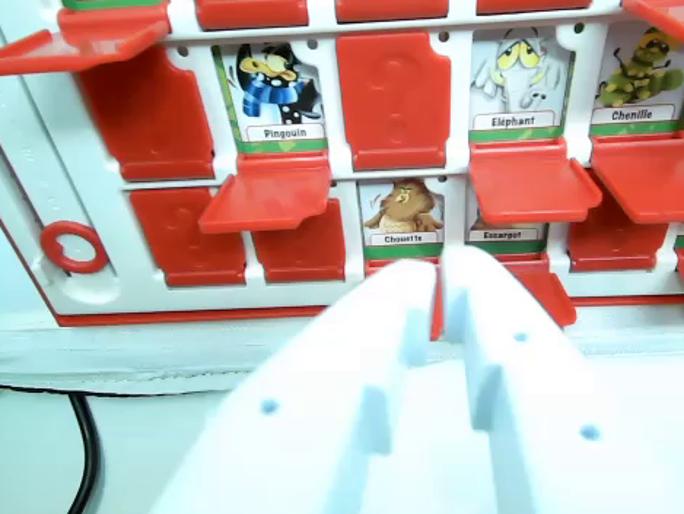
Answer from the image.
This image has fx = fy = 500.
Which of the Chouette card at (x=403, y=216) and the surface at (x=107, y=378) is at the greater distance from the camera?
the surface at (x=107, y=378)
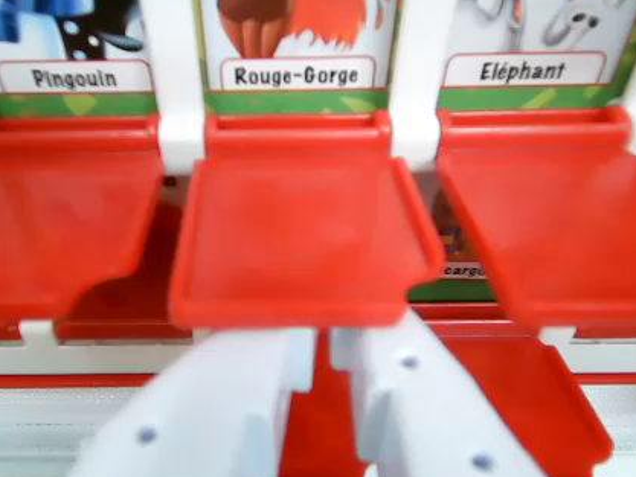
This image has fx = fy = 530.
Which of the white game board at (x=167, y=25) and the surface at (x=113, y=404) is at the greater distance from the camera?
the surface at (x=113, y=404)
